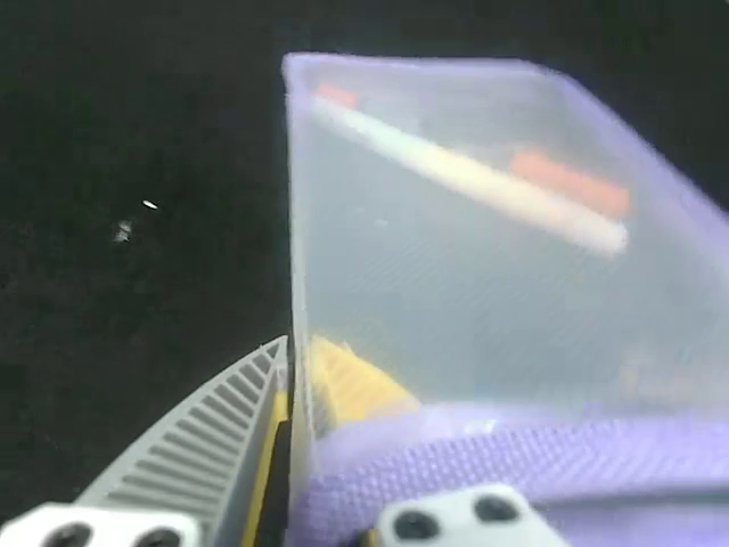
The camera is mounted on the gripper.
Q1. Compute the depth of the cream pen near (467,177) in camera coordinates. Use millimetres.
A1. Looks like 231 mm.

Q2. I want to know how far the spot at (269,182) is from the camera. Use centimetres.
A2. Roughly 22.4 cm.

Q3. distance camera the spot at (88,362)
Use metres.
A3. Roughly 0.224 m from the viewpoint.

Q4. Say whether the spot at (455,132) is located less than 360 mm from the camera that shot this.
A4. yes

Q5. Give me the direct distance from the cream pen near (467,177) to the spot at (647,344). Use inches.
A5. approx 4.0 in

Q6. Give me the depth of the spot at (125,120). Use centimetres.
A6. Close to 21.7 cm.

